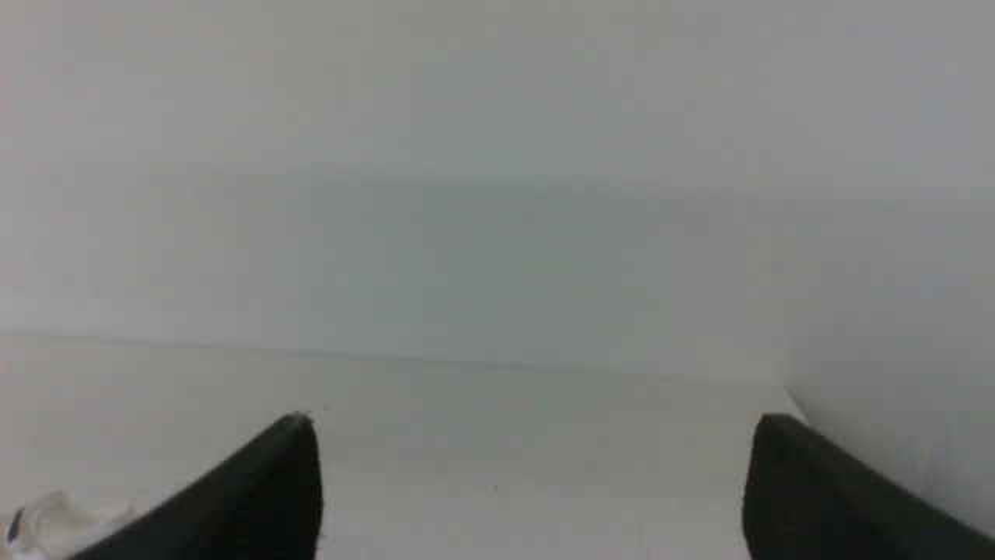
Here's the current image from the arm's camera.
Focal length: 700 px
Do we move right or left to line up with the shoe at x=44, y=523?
left
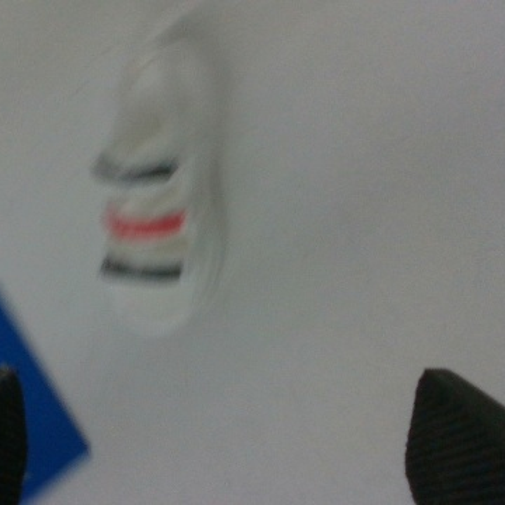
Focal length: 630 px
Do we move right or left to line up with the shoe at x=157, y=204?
left
